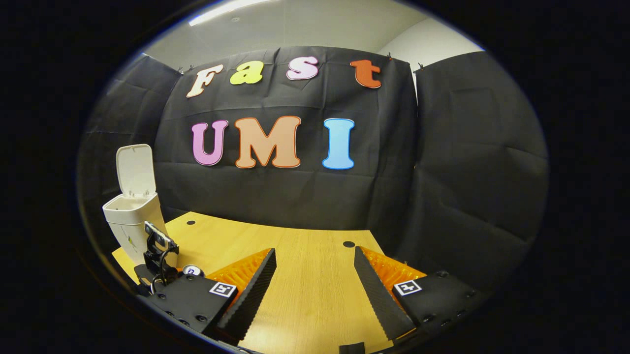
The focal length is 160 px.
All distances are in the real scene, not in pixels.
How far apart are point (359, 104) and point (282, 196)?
2.322 ft

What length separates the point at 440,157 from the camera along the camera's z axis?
577 mm

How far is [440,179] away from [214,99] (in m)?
1.422

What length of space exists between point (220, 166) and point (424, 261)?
1.313 metres

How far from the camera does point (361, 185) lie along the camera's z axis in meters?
0.814

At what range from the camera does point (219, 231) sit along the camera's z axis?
720 millimetres

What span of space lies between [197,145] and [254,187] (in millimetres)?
522

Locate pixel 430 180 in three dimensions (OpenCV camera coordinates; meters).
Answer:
(0.617, -0.068, 0.659)

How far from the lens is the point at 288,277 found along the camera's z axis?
46.3 cm

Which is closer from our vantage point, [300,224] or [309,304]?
[309,304]

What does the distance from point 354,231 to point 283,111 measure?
0.835 metres

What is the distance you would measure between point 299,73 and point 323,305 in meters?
1.194

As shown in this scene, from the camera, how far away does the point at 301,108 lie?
0.756 meters

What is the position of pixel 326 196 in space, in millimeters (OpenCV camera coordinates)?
(88, 26, 844)

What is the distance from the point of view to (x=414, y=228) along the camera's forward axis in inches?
29.89

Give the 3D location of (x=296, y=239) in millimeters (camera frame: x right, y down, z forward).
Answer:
(-63, 253, 745)

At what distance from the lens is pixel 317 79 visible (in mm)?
708

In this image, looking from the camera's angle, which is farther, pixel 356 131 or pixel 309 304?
pixel 356 131

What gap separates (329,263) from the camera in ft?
1.836

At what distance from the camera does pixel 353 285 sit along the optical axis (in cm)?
42.7

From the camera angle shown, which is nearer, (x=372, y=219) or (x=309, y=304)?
(x=309, y=304)

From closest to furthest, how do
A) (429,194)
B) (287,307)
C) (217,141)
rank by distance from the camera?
(287,307) < (429,194) < (217,141)

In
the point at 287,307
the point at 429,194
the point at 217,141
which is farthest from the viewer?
the point at 217,141
